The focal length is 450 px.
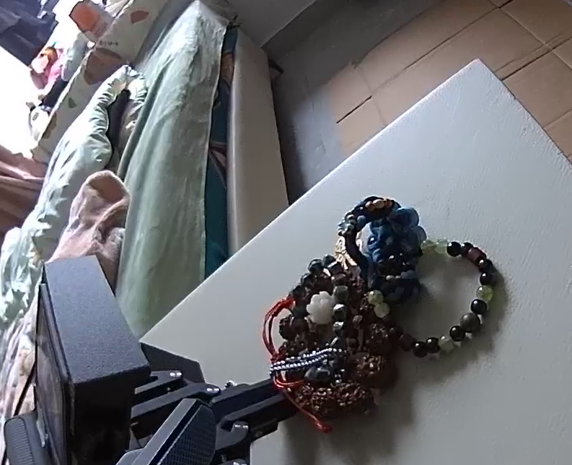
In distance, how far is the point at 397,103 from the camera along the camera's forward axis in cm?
105.3

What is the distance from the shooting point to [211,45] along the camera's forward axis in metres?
1.210

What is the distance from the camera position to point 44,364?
0.557ft

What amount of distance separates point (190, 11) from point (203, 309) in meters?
1.286

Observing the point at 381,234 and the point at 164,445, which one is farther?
the point at 381,234

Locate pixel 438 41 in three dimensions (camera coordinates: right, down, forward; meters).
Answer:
(0.374, -0.516, 1.056)

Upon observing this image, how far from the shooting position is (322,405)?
224 millimetres

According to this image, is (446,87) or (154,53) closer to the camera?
(446,87)

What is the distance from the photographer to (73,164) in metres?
0.901

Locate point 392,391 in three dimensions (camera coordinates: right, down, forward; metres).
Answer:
(0.053, 0.082, 0.215)

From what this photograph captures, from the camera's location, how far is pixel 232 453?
21.6 centimetres

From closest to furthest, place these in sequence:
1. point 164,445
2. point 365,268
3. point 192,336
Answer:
1. point 164,445
2. point 365,268
3. point 192,336

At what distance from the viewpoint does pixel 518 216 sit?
0.655 ft

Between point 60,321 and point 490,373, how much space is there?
18.6cm

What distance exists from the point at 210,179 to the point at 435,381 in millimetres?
717

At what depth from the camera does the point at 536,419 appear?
15.1 cm

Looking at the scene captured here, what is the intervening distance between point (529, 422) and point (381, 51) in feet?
4.095

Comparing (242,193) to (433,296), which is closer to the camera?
(433,296)

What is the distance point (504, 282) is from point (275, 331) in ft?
0.539

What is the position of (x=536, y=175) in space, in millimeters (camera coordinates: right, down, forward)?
(126, -32, 201)

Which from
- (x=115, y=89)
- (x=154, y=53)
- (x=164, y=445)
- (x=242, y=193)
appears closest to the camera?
(x=164, y=445)

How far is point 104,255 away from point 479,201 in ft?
1.803

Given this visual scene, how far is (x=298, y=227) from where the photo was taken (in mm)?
338
